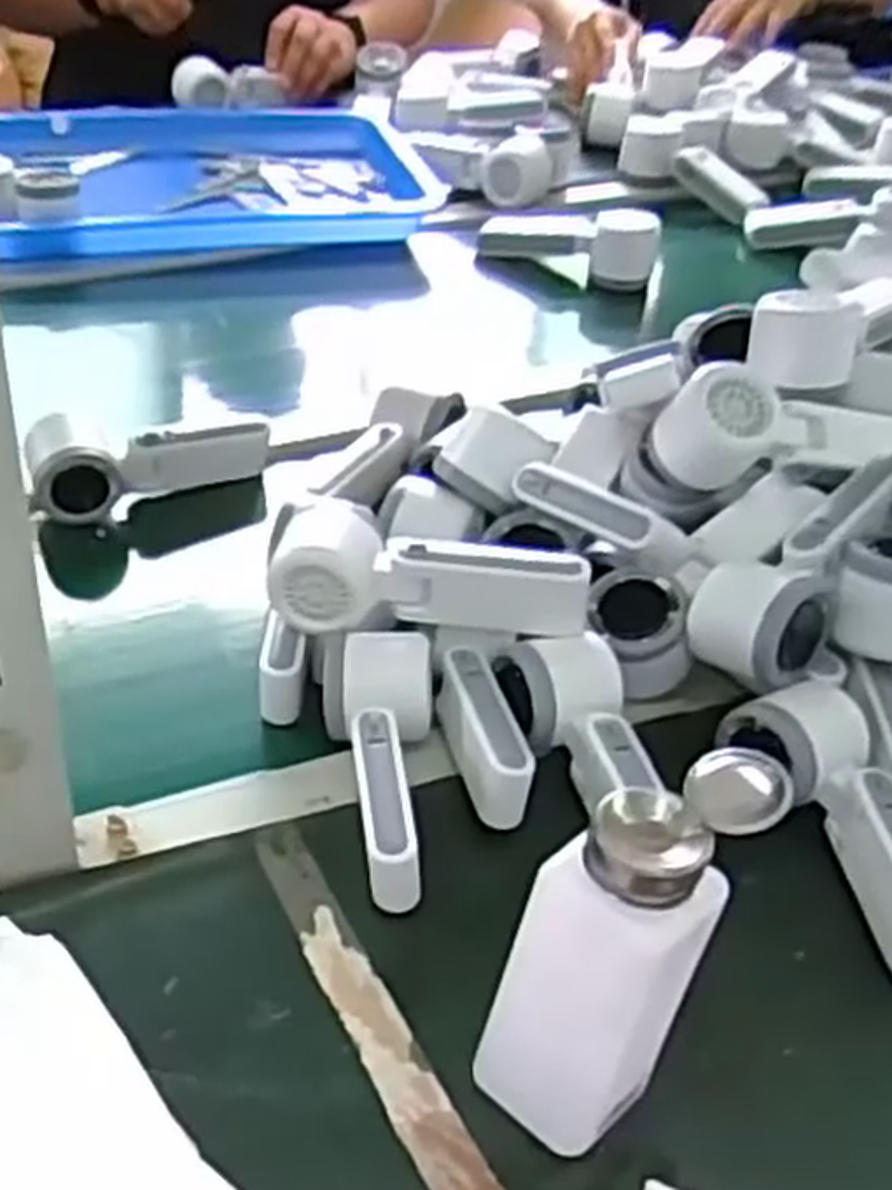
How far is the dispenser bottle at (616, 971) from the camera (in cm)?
48.1
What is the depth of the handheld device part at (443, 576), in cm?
68.1
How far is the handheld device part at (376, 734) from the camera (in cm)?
64.4
